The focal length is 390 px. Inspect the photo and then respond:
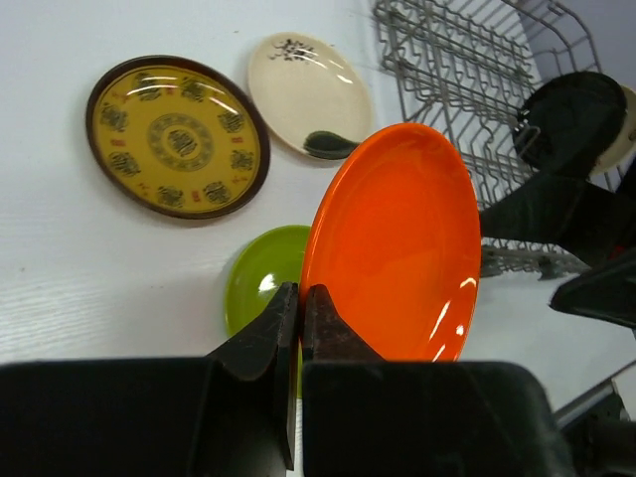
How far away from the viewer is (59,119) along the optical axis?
288mm

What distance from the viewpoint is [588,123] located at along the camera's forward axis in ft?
0.852

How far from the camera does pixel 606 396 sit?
0.563 metres

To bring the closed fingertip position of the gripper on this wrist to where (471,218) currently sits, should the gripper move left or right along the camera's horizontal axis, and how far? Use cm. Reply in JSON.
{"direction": "right", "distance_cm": 9.0}

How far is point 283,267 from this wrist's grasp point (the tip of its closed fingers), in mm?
199

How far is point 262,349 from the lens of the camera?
0.083 meters

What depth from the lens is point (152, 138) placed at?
0.317 meters

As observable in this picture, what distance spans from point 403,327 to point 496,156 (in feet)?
1.525

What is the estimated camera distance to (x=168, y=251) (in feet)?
0.997

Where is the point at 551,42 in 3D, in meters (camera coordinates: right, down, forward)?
(0.464, -0.407, 0.775)

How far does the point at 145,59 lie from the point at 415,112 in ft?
1.074

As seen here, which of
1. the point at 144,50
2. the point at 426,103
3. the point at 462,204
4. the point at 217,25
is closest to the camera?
the point at 462,204

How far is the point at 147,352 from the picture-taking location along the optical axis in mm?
278

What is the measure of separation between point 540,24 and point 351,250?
2.887 feet

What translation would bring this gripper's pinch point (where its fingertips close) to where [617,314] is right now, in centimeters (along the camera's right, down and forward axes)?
(15.5, 1.9, 4.3)

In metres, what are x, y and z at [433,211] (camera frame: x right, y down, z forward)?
(0.061, -0.018, 0.209)

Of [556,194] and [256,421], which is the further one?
[556,194]

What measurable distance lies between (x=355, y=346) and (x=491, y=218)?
0.215m

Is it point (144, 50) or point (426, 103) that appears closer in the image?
point (144, 50)

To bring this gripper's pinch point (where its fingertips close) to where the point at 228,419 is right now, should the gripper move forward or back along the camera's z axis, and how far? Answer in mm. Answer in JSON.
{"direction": "back", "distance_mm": 105}

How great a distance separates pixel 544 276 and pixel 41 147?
1.626ft

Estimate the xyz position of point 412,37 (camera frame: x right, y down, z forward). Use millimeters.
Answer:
(131, -295, 550)

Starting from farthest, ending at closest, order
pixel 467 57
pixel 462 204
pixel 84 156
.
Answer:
pixel 467 57
pixel 84 156
pixel 462 204

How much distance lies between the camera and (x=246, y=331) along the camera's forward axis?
95 mm

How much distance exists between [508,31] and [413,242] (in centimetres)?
69.0

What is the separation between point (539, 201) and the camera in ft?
0.868
